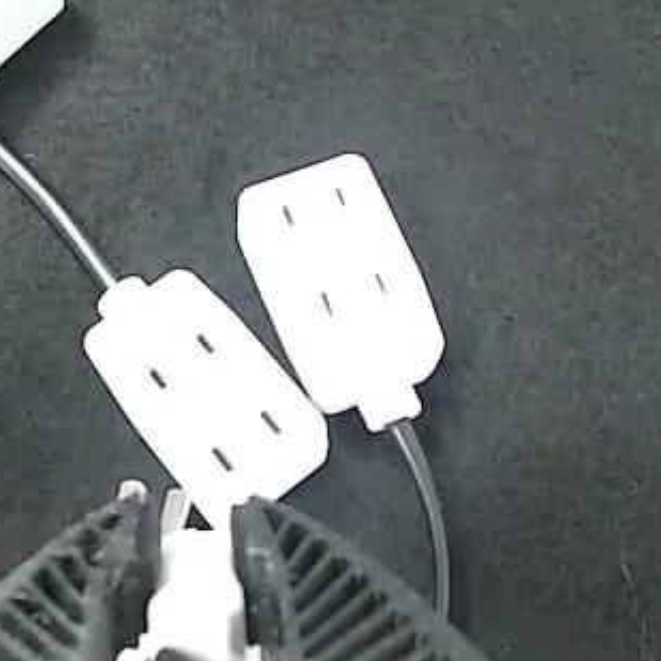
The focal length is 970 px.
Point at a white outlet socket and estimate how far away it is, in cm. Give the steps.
Location: (204, 401)
Endpoints: (139, 436), (259, 343)
Span in pixels = sqrt((259 - 139)**2 + (436 - 343)**2) = 152 px
Physical span ~ 3.0 cm
Distance = focal length * physical span / span in pixels = 970 * 3.0 / 152 = 19.1 cm
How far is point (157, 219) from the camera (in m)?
0.220
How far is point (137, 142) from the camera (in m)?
0.226
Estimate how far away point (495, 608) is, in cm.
19.5
